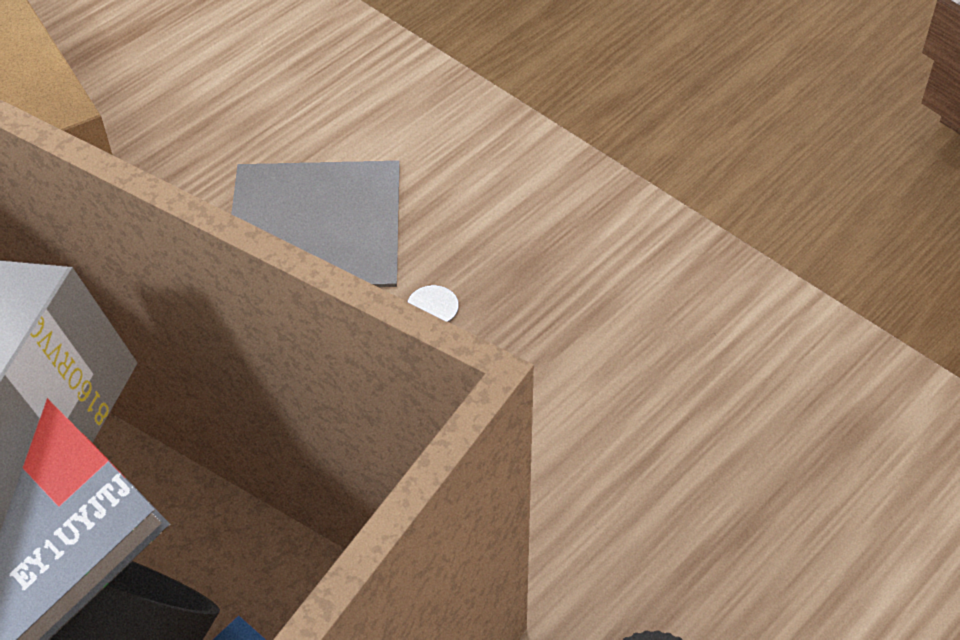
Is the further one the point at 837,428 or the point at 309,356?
the point at 837,428

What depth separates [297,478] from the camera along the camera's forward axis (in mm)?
559

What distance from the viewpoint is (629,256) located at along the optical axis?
682 mm

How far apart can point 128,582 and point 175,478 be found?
0.271 feet

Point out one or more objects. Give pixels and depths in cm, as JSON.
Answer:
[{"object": "coin", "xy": [436, 301], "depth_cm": 66.3}]

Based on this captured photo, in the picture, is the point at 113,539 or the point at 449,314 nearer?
the point at 113,539

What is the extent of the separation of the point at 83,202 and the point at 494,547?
0.607 feet

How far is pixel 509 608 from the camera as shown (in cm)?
52.5

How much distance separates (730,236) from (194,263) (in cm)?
29.8

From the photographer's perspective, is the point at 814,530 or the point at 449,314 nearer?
the point at 814,530

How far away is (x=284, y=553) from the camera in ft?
1.902

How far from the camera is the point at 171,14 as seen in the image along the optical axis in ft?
2.620

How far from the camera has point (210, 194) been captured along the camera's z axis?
71.1 centimetres

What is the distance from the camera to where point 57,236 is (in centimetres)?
53.1

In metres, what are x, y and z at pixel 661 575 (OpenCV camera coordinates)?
(0.072, 0.102, 0.575)

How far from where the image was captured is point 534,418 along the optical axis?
62.4 centimetres

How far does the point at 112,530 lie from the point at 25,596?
3.0 cm

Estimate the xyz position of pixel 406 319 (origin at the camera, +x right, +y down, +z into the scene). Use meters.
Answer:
(-0.022, 0.000, 0.440)
